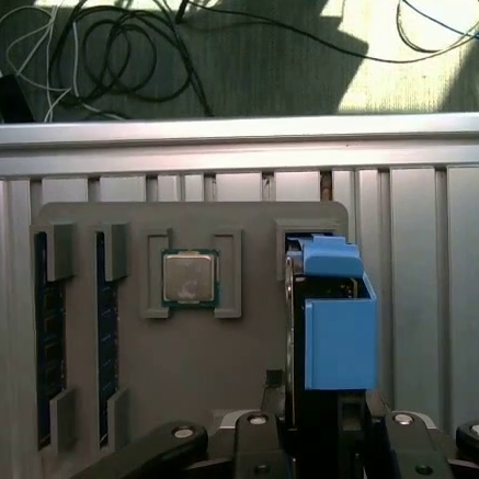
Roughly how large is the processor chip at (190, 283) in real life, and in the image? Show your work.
Physical size ≈ 3.6 cm
Opposite edges: (190, 250), (190, 306)
Apparent size = 306 − 250 = 56 px
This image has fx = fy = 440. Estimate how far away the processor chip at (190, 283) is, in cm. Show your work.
Depth = focal length × physical size / apparent size = 440 × 3.6 / 56 = 28.3 cm
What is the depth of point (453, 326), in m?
0.30
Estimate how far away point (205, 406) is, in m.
0.29
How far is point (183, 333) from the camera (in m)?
0.29
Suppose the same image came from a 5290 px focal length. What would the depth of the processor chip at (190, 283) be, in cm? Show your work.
Depth = focal length × physical size / apparent size = 5290 × 3.6 / 56 = 340.1 cm
